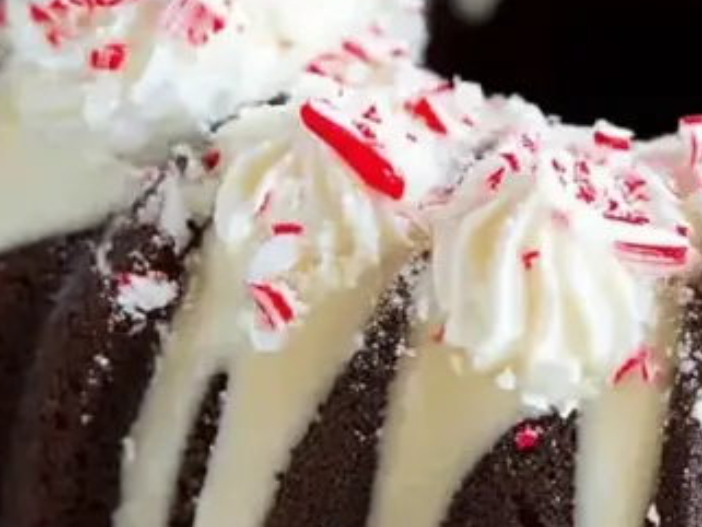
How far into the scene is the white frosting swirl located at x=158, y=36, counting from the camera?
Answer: The white frosting swirl located at x=158, y=36 sits about 60 cm away.
